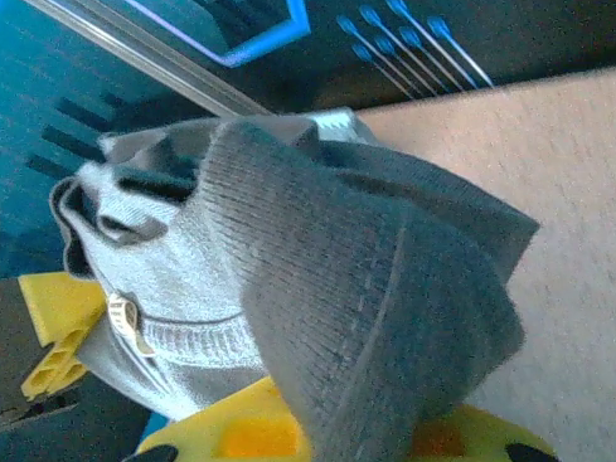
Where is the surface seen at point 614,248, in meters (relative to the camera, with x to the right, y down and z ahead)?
(0.204, 0.012, 0.317)

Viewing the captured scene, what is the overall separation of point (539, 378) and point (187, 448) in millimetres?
318

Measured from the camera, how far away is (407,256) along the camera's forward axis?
0.062 metres

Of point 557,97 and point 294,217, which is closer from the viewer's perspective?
point 294,217

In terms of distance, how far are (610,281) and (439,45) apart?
0.860 ft

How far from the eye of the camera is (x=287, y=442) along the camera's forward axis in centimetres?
7.2

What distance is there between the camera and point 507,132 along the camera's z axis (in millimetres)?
428

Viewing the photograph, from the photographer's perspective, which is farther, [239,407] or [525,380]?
[525,380]

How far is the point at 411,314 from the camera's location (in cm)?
6.1

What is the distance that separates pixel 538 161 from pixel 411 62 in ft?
0.591

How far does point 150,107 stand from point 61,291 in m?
0.573

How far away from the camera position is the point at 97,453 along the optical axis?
74.8 centimetres

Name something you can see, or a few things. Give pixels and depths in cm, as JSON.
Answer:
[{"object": "t-shirt", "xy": [344, 266], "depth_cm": 6.2}]

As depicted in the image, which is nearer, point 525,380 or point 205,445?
point 205,445

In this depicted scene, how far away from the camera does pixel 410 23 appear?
1.446ft

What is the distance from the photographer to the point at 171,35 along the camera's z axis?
67.6 cm

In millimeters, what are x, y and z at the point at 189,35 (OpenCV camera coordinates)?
(-158, -261, 654)

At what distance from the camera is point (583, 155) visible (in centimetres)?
36.0
